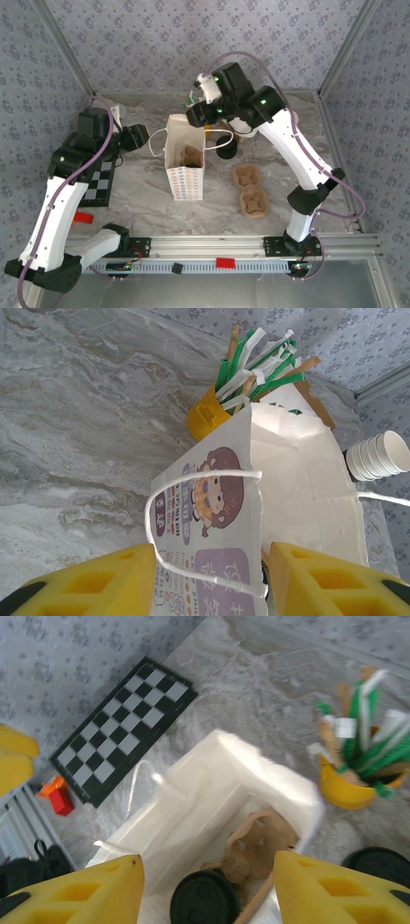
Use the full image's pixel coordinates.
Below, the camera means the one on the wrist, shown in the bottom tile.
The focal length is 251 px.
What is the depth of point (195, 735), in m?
0.556
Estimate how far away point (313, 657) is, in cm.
54.1
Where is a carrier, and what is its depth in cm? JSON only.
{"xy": [256, 848], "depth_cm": 42.6}
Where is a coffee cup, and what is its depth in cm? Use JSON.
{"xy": [206, 897], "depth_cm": 29.9}
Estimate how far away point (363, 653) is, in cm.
51.5
